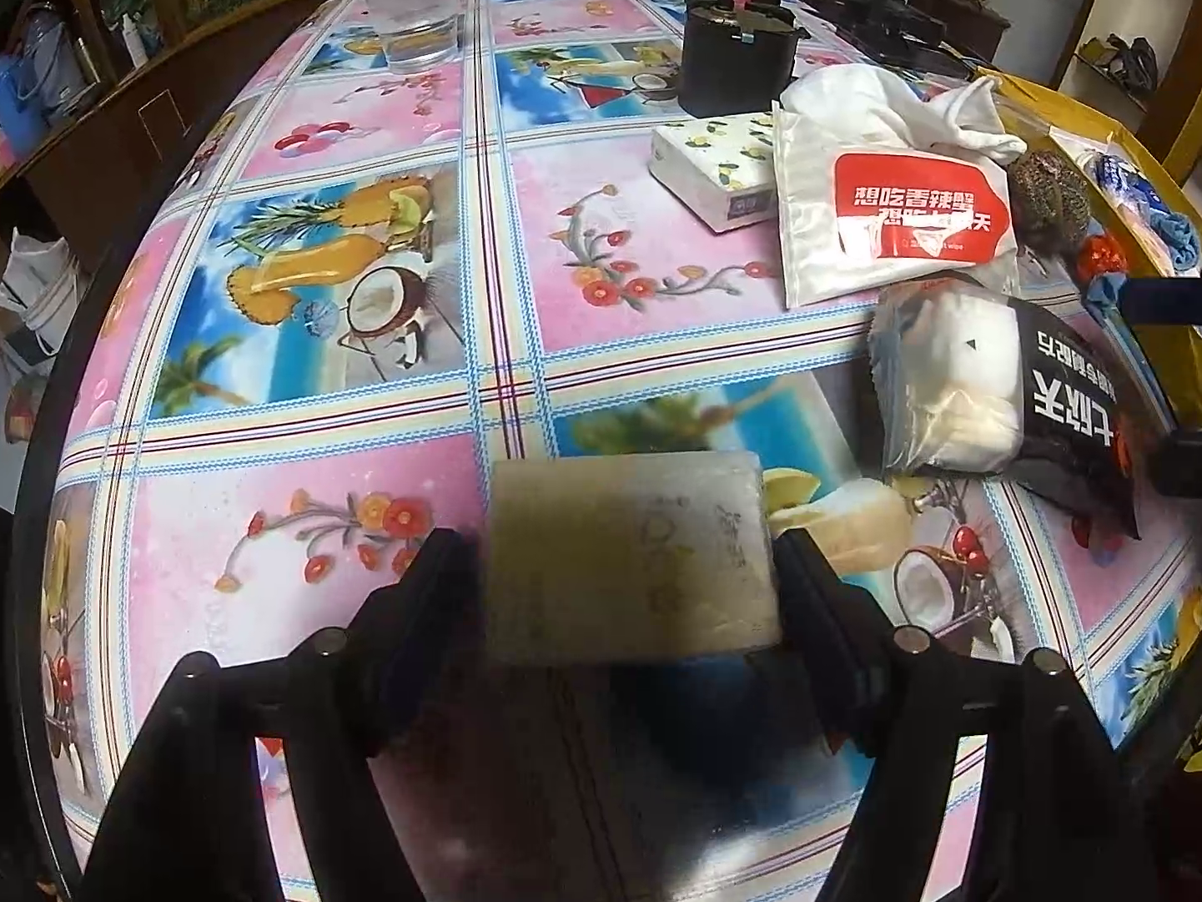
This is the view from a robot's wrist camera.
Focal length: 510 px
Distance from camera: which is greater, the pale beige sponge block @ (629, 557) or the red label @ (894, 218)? My answer is the red label.
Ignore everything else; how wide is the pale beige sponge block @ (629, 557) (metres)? roughly 0.06m
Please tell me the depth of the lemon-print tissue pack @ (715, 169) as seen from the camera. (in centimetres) About 18cm from the camera.
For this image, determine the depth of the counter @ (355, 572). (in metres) 0.12m from the camera.
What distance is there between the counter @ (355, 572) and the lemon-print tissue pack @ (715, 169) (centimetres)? Around 18cm, point to point.
